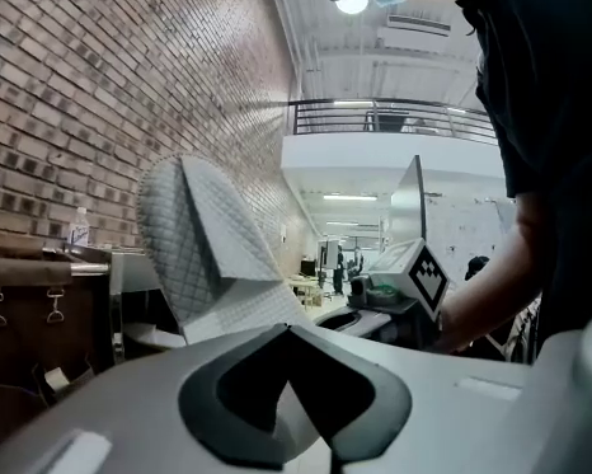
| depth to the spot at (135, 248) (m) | 0.72 |
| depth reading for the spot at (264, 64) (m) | 2.00 |
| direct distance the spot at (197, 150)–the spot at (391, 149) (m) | 2.71 |
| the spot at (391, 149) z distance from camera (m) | 2.62 |
